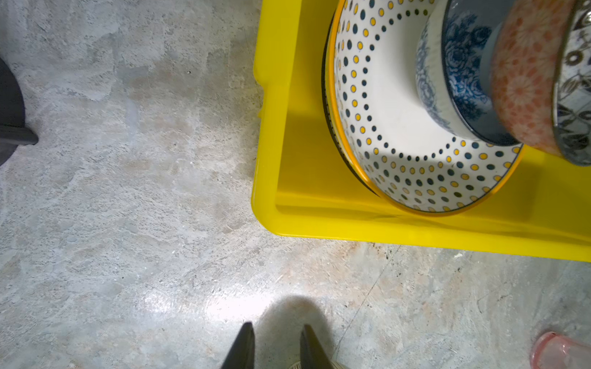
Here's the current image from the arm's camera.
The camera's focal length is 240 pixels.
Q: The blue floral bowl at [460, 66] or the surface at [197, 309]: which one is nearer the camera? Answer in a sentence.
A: In the comparison between the blue floral bowl at [460, 66] and the surface at [197, 309], the closer to the camera is the blue floral bowl at [460, 66].
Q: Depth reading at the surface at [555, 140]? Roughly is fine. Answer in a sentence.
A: Relative to the camera, the surface at [555, 140] sits at a depth of 134 mm.
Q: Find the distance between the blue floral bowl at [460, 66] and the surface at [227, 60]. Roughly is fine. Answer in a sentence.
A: The distance from the blue floral bowl at [460, 66] to the surface at [227, 60] is 171 mm.
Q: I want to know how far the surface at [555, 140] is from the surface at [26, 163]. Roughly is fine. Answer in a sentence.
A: From the surface at [555, 140] to the surface at [26, 163] it is 342 mm.
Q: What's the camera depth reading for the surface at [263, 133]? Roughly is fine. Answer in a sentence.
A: From where the picture was taken, the surface at [263, 133] is about 130 mm away.
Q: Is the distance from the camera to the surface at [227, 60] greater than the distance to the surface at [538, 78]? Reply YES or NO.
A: YES.
